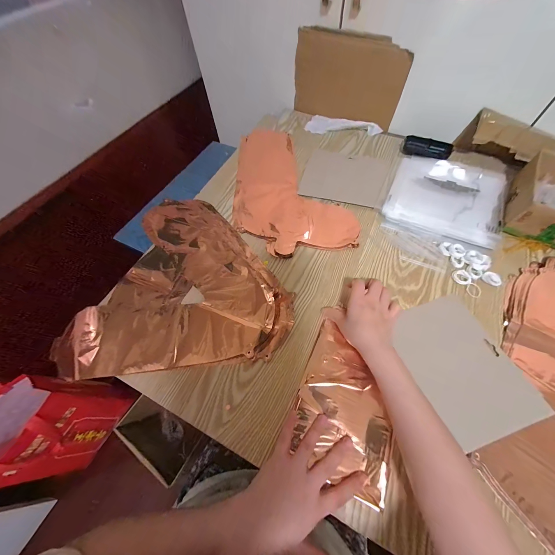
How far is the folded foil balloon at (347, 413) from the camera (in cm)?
33.5
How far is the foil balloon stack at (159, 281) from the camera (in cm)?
44.7
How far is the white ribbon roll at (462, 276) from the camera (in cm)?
41.8
